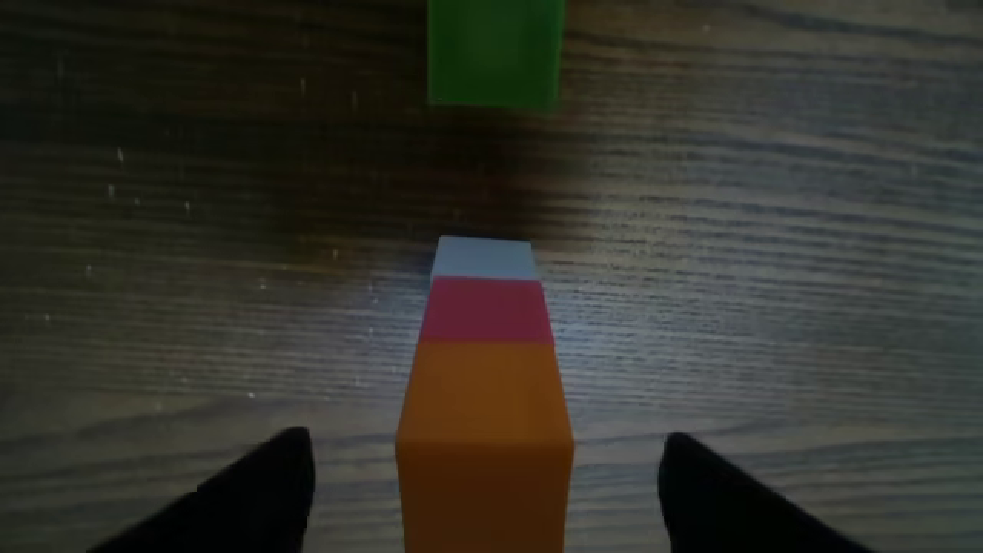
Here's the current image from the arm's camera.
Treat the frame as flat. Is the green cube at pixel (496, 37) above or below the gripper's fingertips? Above.
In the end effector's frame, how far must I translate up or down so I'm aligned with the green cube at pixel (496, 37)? Up 0.074 metres.
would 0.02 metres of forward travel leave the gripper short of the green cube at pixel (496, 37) Yes.
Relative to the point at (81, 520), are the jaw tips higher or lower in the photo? Higher.
